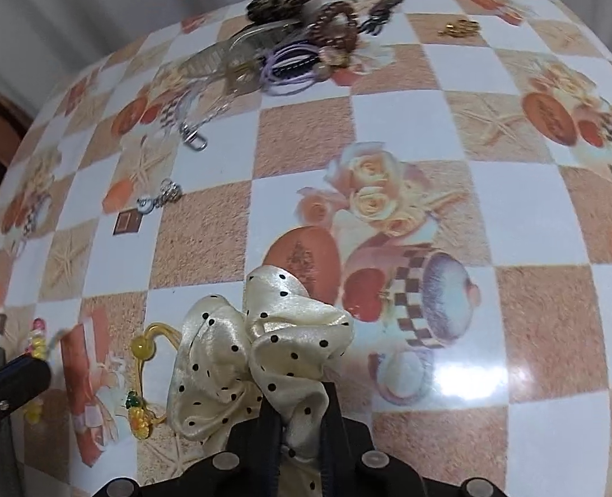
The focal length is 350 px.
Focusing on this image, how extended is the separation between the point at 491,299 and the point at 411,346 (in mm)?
46

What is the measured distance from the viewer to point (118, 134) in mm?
279

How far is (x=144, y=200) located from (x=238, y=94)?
0.112 metres

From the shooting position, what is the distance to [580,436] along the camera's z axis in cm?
10.7

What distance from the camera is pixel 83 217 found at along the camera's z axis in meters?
0.241

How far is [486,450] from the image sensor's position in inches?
4.65

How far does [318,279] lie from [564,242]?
138 millimetres

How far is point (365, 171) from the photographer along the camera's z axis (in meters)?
0.194

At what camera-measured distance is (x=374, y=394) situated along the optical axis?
0.465 feet

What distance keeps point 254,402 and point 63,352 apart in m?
0.183

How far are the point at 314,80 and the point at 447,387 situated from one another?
22.4 centimetres

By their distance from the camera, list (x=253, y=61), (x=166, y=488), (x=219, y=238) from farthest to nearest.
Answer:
1. (x=253, y=61)
2. (x=219, y=238)
3. (x=166, y=488)

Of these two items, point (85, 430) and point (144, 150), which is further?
point (144, 150)

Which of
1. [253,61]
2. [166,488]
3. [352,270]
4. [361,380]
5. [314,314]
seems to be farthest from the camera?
[253,61]

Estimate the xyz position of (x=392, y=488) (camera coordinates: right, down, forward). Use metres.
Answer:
(0.019, 0.049, 0.057)

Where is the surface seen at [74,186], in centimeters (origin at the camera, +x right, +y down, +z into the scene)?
(-21.2, -6.7, 26.6)

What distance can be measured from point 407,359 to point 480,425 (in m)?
0.047

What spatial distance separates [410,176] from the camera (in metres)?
0.186

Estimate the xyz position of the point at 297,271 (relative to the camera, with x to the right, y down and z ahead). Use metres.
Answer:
(-0.004, 0.012, 0.176)

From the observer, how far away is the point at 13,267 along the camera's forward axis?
24.7 centimetres

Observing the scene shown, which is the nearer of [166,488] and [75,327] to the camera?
[166,488]

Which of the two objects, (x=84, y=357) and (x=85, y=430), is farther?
(x=84, y=357)

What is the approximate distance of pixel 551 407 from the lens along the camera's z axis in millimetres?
118
